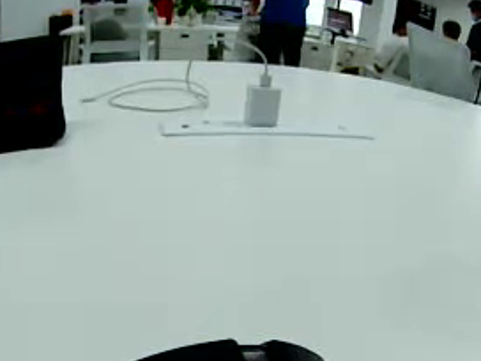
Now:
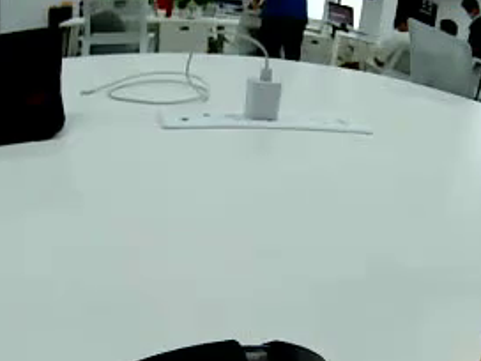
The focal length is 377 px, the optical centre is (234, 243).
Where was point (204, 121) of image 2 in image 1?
[205, 128]
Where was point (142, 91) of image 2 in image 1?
[142, 98]
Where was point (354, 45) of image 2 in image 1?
[354, 50]
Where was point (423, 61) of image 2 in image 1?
[422, 65]
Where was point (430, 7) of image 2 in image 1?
[429, 12]
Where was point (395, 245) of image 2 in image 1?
[395, 248]
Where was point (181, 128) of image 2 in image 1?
[182, 135]
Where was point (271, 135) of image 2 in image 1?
[273, 141]
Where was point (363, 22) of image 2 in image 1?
[362, 27]
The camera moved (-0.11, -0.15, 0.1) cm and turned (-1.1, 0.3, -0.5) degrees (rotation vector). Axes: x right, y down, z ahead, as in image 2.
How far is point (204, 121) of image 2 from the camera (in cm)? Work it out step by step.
Same point in image 1: (205, 128)
Lens distortion: small
With the camera's turn undone = (205, 128) rotated by (1.1, -0.3, 0.5) degrees = (204, 120)
Shift in y = 120 - 121 = -1 px, too small to triangulate
Estimated depth ~ 43.8 cm
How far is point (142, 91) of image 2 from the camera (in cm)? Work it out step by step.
Same point in image 1: (142, 98)
Lens distortion: too large to triangulate
Estimated depth ~ 55.4 cm
